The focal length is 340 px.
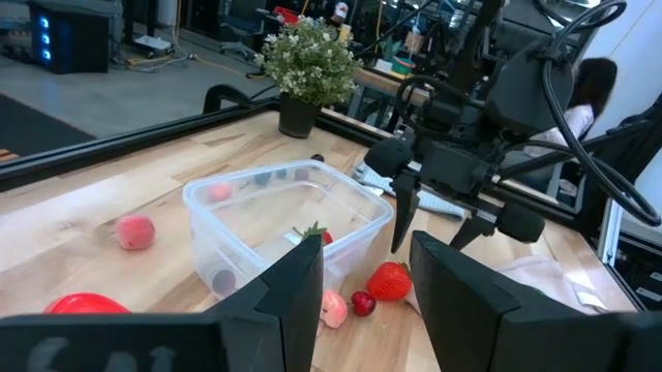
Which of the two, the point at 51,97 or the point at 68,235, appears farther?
the point at 51,97

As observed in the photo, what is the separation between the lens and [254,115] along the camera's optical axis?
0.710m

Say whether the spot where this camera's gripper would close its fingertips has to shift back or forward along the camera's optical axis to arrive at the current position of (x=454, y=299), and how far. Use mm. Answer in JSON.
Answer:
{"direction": "back", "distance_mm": 36}

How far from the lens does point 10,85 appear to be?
231.7 centimetres

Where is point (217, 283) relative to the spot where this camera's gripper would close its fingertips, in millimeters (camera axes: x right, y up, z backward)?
(-106, -58, -163)

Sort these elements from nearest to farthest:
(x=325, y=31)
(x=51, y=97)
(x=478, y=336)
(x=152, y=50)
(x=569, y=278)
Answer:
(x=478, y=336) < (x=569, y=278) < (x=325, y=31) < (x=51, y=97) < (x=152, y=50)

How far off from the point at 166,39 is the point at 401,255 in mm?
4840

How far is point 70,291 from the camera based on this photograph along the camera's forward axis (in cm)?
24.5

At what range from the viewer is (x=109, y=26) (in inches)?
115.07

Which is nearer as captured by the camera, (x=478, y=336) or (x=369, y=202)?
(x=478, y=336)

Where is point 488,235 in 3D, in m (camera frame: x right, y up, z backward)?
(0.154, -0.046, -0.332)

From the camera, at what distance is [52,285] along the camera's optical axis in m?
0.245

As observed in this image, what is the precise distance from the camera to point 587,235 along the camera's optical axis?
26.99 inches

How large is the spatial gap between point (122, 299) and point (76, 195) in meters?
0.149

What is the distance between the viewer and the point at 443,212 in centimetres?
55.6

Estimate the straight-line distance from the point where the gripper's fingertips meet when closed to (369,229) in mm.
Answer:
184

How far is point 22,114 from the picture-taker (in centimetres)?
201.6

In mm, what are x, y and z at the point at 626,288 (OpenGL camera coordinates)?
(469, -161, -533)

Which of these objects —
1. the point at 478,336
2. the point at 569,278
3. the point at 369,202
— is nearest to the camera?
the point at 478,336

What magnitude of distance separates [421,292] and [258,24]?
552.1 cm

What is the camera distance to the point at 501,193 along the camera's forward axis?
71.6cm

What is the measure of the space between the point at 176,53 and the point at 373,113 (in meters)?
2.768

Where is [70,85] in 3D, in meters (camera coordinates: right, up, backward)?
(-2.077, 0.817, -2.607)

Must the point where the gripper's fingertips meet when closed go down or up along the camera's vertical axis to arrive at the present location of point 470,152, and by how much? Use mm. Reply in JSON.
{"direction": "up", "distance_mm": 52}

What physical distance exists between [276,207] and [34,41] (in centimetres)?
349.1

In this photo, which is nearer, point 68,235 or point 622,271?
point 68,235

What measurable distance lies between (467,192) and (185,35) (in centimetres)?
590.3
